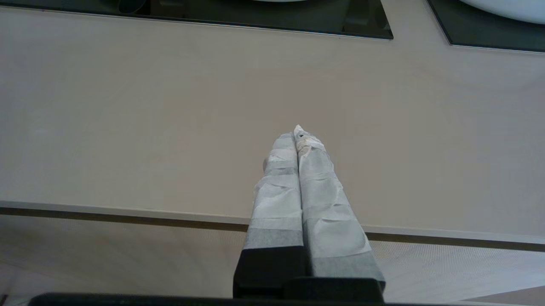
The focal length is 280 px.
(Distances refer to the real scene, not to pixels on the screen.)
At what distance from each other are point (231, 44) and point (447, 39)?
0.296 m

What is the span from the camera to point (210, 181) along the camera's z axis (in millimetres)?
243

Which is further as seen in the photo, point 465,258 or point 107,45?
point 107,45

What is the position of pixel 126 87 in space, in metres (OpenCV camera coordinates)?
(-0.162, -0.072, 0.299)

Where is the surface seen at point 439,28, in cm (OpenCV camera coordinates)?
(23.7, -18.1, 39.2)

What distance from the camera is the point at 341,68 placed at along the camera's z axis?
0.334 m

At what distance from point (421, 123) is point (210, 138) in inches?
8.74

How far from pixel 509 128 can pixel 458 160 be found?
8.4 centimetres

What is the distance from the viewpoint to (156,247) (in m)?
0.240

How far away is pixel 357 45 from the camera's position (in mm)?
360

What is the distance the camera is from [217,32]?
1.180ft

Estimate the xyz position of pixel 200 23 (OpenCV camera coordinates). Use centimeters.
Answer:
(-10.0, -17.6, 37.0)

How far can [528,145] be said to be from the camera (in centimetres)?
28.3

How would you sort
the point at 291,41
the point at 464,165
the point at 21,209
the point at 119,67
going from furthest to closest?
the point at 291,41 > the point at 119,67 > the point at 464,165 > the point at 21,209

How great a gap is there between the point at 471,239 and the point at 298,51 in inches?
10.63

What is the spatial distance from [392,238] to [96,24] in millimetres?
427

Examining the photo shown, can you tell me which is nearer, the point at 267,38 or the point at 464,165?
the point at 464,165

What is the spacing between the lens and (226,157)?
0.841 ft

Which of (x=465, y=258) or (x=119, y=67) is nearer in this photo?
(x=465, y=258)

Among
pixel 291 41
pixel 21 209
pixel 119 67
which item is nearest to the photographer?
pixel 21 209

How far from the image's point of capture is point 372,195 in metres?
0.243

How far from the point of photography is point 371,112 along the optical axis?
297 millimetres

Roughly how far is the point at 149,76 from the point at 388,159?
272mm
